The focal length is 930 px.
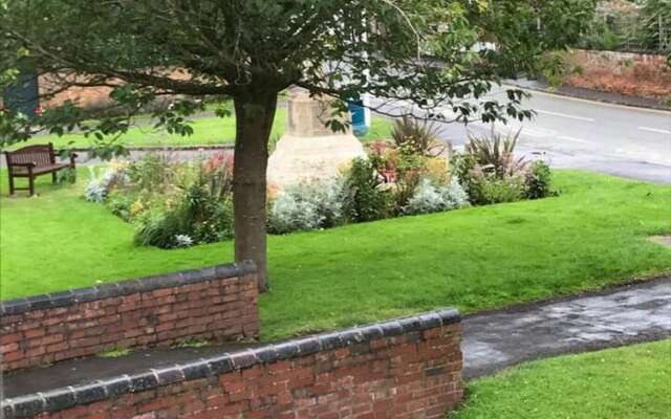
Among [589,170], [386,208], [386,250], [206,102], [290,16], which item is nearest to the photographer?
[290,16]

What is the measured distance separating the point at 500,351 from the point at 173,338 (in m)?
2.88

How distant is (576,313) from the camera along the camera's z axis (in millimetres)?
9219

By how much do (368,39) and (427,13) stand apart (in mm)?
1791

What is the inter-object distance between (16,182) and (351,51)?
13933 mm

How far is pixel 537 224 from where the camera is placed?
1359cm

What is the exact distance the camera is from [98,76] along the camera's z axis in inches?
360

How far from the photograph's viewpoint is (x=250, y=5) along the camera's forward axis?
289 inches

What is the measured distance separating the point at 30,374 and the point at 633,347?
4.96m

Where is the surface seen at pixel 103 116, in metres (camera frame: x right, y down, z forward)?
(-2.13, -0.85, 8.54)

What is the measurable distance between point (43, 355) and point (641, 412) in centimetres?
469

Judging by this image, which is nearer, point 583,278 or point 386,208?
point 583,278

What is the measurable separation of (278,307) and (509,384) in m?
3.43

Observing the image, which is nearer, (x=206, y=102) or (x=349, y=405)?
(x=349, y=405)

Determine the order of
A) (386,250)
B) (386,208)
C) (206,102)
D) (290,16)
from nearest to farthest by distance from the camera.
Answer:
(290,16) → (206,102) → (386,250) → (386,208)

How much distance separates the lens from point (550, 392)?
666 cm

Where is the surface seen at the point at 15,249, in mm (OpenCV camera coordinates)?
(-4837, 610, 14055)

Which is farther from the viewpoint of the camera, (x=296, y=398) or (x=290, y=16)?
(x=290, y=16)

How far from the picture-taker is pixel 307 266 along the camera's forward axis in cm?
1171

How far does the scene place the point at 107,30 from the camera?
26.6 ft

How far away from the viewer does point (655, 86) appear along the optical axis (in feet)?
101

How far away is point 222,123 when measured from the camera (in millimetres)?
31469

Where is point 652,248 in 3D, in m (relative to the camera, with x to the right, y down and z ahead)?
(3.94, 0.49, 11.56)
